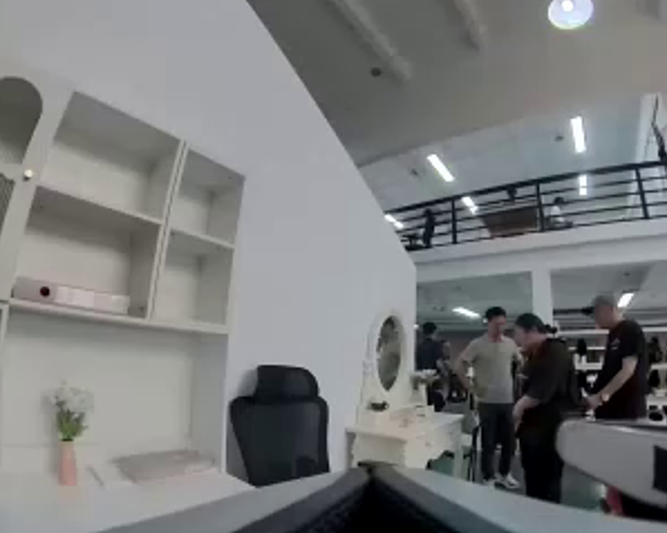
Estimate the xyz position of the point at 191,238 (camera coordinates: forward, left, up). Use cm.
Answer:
(116.6, 50.0, 10.3)

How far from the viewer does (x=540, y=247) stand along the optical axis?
3.84 m

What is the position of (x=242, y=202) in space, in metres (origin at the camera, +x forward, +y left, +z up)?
(1.307, 0.353, 0.249)

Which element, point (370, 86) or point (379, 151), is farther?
point (379, 151)

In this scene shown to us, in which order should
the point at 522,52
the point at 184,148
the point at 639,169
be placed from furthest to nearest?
the point at 522,52 → the point at 639,169 → the point at 184,148

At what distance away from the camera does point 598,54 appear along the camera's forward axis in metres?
3.75

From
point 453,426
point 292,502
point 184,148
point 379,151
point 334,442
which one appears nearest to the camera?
point 292,502

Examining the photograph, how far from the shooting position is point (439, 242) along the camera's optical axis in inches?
202.83

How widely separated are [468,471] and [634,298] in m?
4.53

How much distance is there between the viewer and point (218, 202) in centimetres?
141.6

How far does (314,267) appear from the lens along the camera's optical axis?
1944 millimetres

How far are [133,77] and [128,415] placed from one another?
4.121ft

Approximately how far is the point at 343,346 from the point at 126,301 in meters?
1.38

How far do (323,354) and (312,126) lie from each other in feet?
4.60

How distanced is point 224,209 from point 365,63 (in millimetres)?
4821

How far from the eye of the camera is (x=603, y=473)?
4.27 inches

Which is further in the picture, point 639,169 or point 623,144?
point 623,144

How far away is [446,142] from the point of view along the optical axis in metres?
5.69

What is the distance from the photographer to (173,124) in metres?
1.30

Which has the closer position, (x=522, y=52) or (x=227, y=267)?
(x=227, y=267)

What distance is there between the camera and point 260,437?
1356 millimetres

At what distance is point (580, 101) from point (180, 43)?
531.5 cm

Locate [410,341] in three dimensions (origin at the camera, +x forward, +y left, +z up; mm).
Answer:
(2754, -651, -636)
